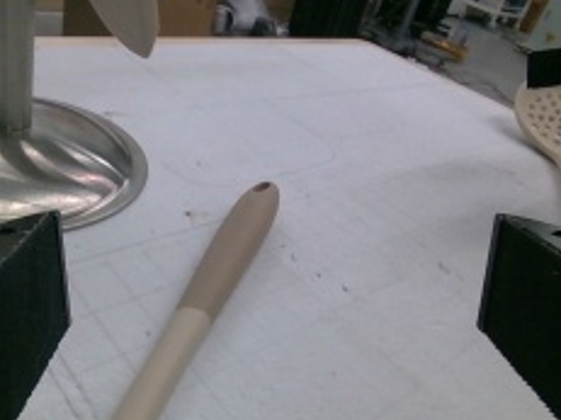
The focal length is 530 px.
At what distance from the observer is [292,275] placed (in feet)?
0.86

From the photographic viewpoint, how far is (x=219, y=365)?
20.2cm

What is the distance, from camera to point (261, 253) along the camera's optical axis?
10.65 inches

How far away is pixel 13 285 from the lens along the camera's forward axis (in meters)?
0.07

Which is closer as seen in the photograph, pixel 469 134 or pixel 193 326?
pixel 193 326

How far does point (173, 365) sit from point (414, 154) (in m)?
0.31

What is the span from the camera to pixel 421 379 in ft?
0.75

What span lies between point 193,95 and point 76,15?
1.68 meters

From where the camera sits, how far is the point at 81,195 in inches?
10.16

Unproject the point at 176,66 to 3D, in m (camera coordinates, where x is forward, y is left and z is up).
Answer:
(0.464, 0.094, 0.128)

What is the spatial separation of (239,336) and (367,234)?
0.411 feet

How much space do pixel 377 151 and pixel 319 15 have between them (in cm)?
120.3

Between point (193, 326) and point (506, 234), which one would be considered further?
point (193, 326)

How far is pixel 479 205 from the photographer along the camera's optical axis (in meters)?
0.40

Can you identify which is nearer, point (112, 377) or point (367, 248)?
point (112, 377)

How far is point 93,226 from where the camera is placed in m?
0.25

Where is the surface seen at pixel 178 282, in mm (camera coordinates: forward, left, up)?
(234, 46, -33)

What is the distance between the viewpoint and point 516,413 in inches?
9.05

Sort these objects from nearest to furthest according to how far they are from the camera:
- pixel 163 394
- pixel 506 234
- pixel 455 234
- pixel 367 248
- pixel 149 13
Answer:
pixel 506 234 → pixel 163 394 → pixel 149 13 → pixel 367 248 → pixel 455 234

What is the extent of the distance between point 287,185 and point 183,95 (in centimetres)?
13.4

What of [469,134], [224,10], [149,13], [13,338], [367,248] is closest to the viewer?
[13,338]

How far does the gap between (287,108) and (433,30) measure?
12.609 ft

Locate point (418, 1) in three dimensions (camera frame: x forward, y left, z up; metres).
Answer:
(3.694, -0.924, 1.416)
